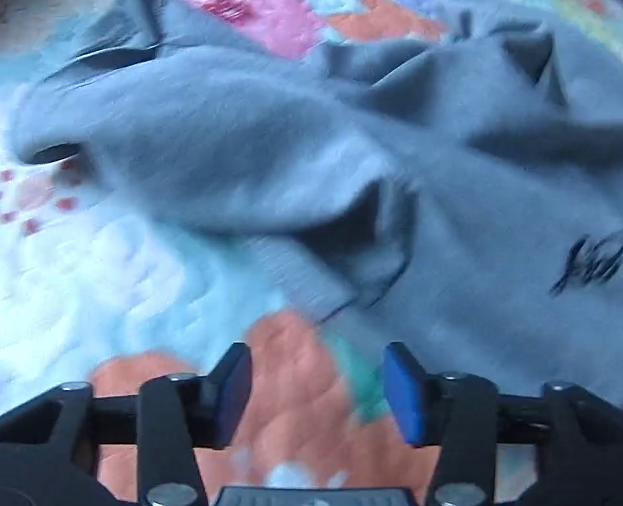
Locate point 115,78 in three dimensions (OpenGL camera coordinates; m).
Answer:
(-0.093, 0.082, -0.208)

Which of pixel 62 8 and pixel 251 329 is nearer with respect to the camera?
pixel 251 329

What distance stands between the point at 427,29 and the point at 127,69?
303mm

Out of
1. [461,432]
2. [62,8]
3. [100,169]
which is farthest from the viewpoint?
[62,8]

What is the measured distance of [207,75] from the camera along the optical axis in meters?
0.212

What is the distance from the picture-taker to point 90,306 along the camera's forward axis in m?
0.189

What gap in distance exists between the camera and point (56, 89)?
211 millimetres

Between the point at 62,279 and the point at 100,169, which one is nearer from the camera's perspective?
the point at 62,279

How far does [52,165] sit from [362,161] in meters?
0.159

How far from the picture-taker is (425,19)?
42.6 centimetres

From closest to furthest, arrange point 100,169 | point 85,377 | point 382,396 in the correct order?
point 85,377 → point 382,396 → point 100,169

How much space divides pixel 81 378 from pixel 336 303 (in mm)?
109

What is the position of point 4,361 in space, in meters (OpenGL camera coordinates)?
(-0.123, -0.044, -0.166)

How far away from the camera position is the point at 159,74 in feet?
0.686

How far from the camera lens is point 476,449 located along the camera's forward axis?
2.81 inches

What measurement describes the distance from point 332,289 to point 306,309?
14 mm

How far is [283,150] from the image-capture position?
0.693 ft

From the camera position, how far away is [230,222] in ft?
0.710

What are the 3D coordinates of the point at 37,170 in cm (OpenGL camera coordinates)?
(-14.2, 4.2, -22.3)

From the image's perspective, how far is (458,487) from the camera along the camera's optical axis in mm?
62

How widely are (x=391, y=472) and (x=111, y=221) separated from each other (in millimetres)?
165

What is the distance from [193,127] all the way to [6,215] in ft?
0.338

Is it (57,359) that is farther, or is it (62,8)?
(62,8)
